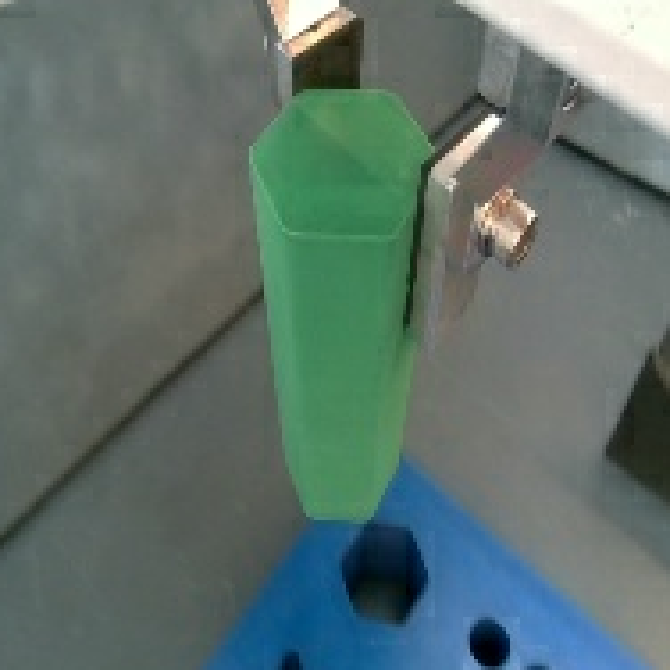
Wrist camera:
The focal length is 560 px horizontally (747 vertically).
Q: Is the point at (x=621, y=668) further away from the camera than the point at (x=105, y=294)? Yes or no?
A: no
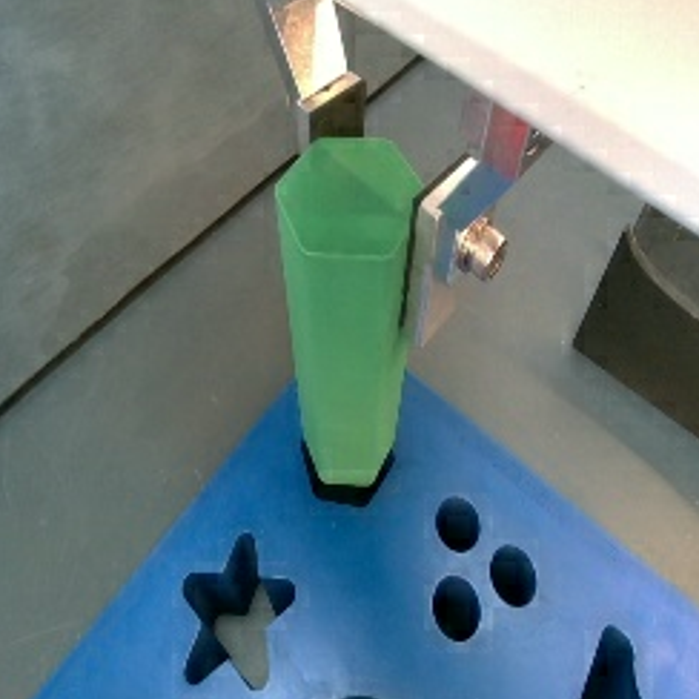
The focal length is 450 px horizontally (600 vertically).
Q: Is the point at (x=568, y=522) further away from the camera than the point at (x=657, y=680)? Yes or no?
A: yes
